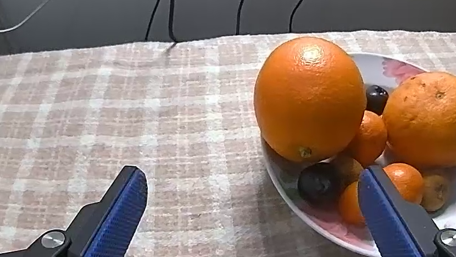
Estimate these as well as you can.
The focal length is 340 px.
(1) Before I do anything, I need to know how wide the orange @ (309, 98) is. Answer in a sentence.
Solution: That'd be about 61 millimeters.
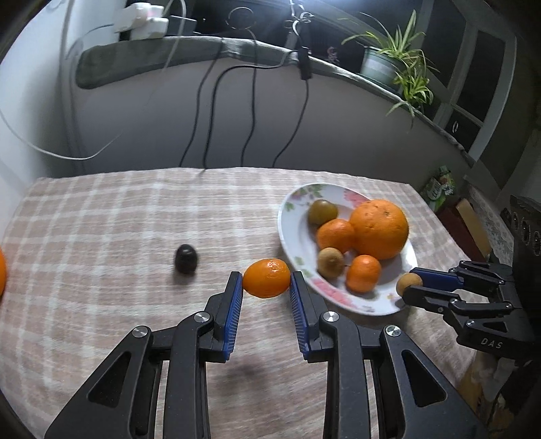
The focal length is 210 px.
(2) Before I do anything, I need to know how wide the small orange citrus @ (265, 279) is. Answer in a sentence.
Solution: That'd be about 27 millimeters.
